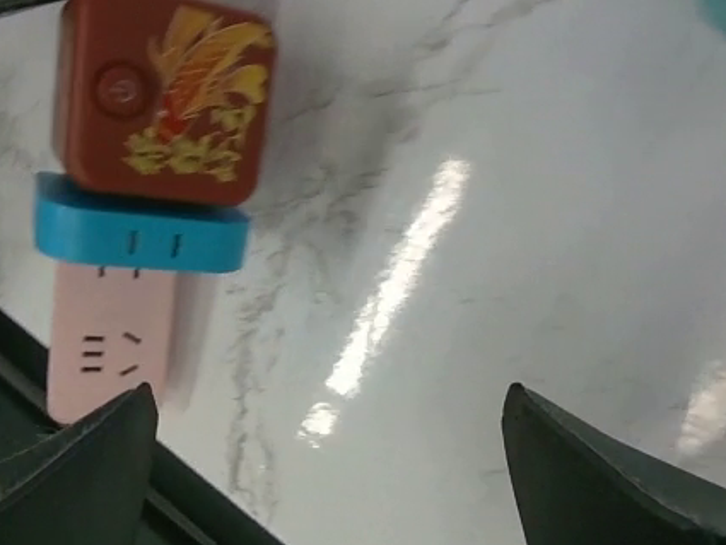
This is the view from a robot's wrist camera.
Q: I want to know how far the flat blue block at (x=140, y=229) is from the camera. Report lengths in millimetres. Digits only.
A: 192
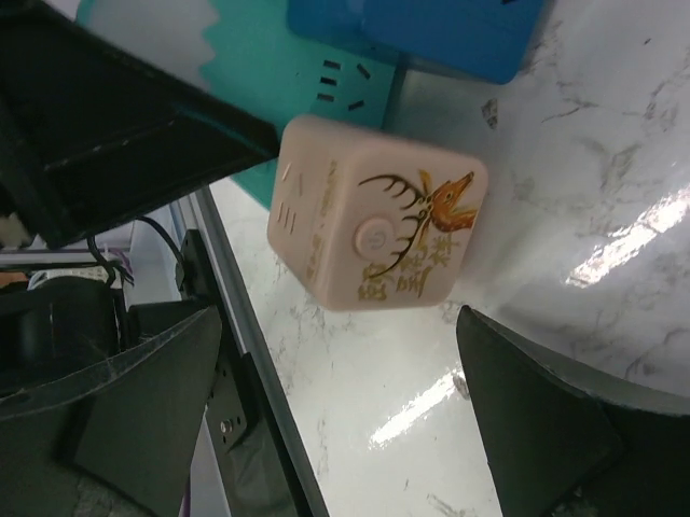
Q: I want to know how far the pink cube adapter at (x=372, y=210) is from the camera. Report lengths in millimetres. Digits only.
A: 126
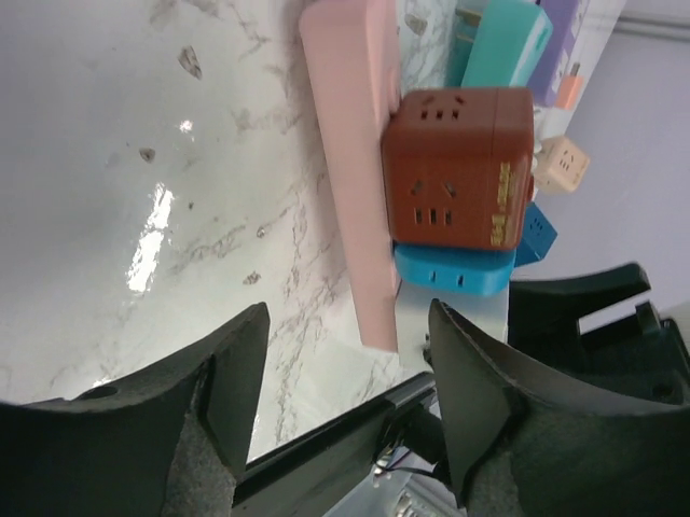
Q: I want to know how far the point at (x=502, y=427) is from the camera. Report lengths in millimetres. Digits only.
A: 79
